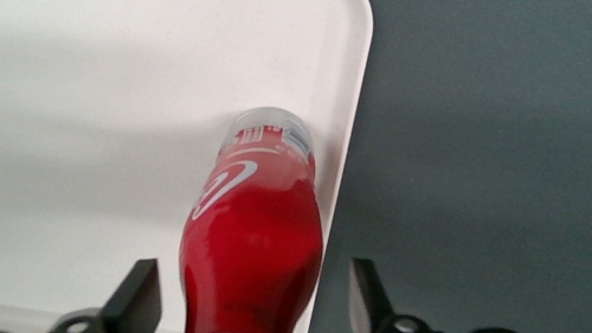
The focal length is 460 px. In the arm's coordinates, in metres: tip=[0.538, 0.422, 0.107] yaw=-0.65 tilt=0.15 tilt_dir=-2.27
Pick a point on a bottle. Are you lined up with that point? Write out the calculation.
Bottle: pixel (252, 234)
Going straight down, the gripper lands at: (263, 155)
Error right in the image ~ 0.003 m
Error up in the image ~ 0.025 m (as if seen from straight overhead; perspective puts the point's pixel below the landing spot)
Image right, in the arm's axes = (cos(yaw), sin(yaw)) = (cos(-0.65), sin(-0.65)) = (0.796, -0.605)
Image up, in the arm's axes = (-sin(yaw), cos(yaw)) = (0.605, 0.796)
Move = error right * image right + error up * image up = 0.003 * (0.796, -0.605) + 0.025 * (0.605, 0.796) = (0.018, 0.018) m
Goal = tip + move = (0.538, 0.422) + (0.018, 0.018) = (0.556, 0.440) m
Distance to move = sqrt(0.018**2 + 0.018**2) = 0.025 m
Lined up (within 0.02 m)? 0.025 >= 0.02, so no
